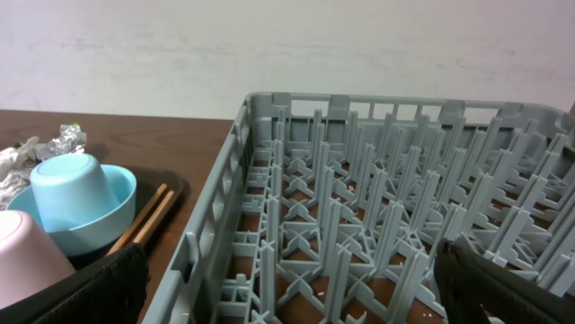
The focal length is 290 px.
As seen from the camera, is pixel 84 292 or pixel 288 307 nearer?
pixel 84 292

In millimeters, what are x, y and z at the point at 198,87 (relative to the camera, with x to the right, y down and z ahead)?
(-176, -148, 591)

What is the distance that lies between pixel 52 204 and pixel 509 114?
2.014 ft

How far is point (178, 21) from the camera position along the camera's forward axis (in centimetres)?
53.0

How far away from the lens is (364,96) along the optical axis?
0.464m

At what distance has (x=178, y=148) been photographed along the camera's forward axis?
0.508 metres

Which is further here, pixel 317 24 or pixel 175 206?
pixel 317 24

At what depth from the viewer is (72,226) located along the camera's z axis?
283mm

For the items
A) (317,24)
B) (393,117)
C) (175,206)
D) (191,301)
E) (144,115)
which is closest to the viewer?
(191,301)

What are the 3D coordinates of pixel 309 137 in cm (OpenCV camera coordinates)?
(4.2, -4.0, 49.5)

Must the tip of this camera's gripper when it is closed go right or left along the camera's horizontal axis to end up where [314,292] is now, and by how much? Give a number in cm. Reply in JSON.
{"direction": "right", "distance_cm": 2.8}

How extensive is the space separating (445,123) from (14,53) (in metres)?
0.818

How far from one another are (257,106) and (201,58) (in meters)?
0.191

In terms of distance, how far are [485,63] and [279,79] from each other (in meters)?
0.383

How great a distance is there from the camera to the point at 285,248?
0.989 feet

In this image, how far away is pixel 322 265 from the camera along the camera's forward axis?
281 millimetres

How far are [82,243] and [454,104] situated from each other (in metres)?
0.523

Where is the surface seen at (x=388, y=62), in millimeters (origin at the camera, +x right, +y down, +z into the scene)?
(194, -183, 543)

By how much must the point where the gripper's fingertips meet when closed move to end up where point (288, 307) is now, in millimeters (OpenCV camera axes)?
(4, 94, 161)

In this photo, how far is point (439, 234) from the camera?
30.5 centimetres

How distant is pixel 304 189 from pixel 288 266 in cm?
13.7

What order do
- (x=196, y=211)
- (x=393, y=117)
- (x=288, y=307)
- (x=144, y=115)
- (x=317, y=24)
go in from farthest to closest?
(x=144, y=115), (x=317, y=24), (x=393, y=117), (x=288, y=307), (x=196, y=211)

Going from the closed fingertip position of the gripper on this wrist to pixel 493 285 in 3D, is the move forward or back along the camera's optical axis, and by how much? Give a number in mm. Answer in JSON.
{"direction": "back", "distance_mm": 27}

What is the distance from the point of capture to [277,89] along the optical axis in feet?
1.912

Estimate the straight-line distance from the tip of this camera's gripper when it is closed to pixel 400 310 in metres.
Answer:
0.189

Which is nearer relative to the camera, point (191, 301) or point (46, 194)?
point (191, 301)

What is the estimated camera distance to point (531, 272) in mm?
282
